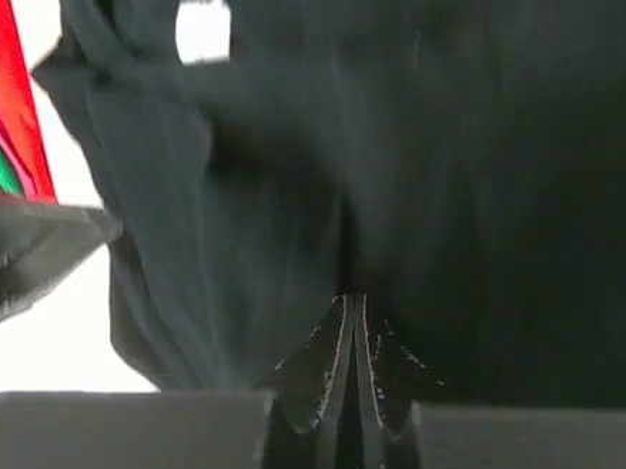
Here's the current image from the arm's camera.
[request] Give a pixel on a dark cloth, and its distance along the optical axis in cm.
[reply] <541, 143>, 10.9 cm
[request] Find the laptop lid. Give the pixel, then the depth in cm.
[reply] laptop lid not found
